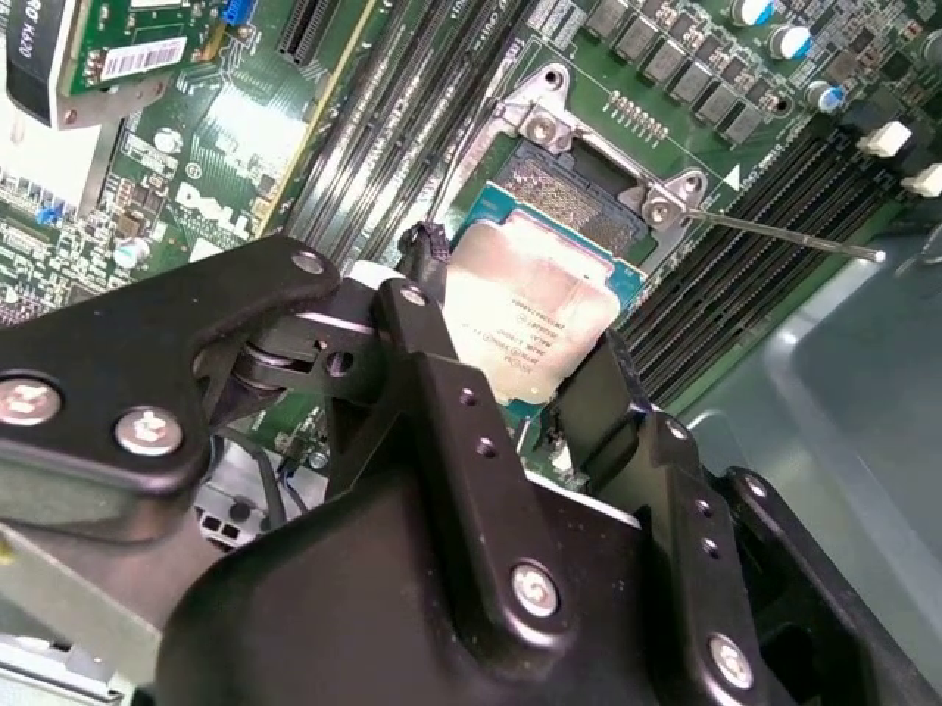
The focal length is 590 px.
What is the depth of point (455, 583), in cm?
6.5
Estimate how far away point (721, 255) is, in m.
0.20
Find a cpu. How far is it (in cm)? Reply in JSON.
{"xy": [530, 312], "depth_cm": 14.7}
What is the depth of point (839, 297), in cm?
20.1
